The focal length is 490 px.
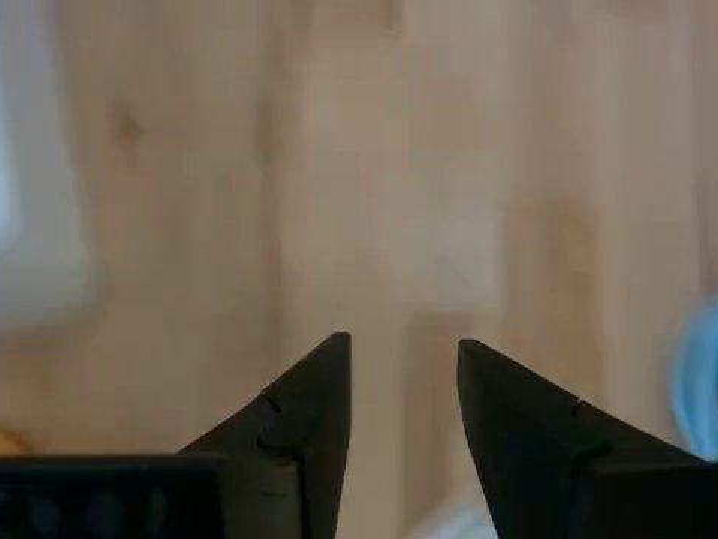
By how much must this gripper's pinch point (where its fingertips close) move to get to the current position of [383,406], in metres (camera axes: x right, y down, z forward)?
(0.001, 0.040, 0.103)

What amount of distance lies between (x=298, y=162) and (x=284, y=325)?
74mm

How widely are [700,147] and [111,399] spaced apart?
28.9cm

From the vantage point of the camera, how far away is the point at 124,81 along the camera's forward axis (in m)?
0.226

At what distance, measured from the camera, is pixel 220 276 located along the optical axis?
218 mm

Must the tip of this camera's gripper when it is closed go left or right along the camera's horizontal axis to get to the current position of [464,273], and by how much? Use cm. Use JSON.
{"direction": "right", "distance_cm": 3.7}

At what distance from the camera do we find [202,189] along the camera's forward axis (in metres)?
0.221

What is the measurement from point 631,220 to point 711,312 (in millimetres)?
50

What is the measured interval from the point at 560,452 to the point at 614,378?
17.5 centimetres

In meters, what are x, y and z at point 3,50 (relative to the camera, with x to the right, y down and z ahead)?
(-0.142, -0.087, 0.192)

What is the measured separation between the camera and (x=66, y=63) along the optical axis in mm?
227

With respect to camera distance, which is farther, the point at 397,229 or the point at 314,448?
the point at 397,229

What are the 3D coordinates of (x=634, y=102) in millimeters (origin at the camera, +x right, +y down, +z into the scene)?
(126, -76, 220)

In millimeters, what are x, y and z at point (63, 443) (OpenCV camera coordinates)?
(-132, 78, 213)

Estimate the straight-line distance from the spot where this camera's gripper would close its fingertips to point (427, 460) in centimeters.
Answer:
12.1

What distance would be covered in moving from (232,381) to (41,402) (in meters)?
0.087

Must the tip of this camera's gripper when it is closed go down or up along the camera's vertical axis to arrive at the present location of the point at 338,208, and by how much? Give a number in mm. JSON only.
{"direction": "up", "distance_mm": 47}

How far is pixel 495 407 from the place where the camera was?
0.083 metres

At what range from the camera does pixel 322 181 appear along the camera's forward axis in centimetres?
22.0

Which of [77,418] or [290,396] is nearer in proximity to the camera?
[290,396]

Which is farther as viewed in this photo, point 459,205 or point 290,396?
point 459,205

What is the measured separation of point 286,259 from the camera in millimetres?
218

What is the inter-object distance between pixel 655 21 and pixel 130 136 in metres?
0.248

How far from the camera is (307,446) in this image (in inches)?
2.56

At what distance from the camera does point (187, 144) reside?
0.223 m
